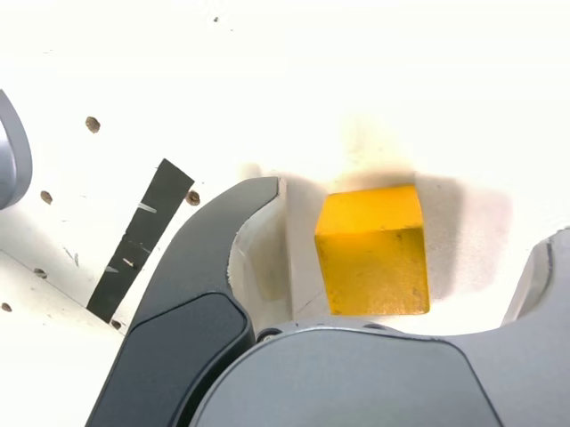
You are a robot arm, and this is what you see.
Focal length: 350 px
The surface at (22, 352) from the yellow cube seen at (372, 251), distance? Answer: The Euclidean distance from the surface at (22, 352) to the yellow cube seen at (372, 251) measures 33.7 cm.
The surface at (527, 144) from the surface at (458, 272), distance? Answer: The Euclidean distance from the surface at (527, 144) to the surface at (458, 272) measures 6.7 cm.
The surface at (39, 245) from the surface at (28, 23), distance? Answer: The Euclidean distance from the surface at (39, 245) to the surface at (28, 23) measures 14.1 cm.
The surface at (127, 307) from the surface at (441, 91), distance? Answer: The Euclidean distance from the surface at (127, 307) to the surface at (441, 91) measures 23.2 cm.
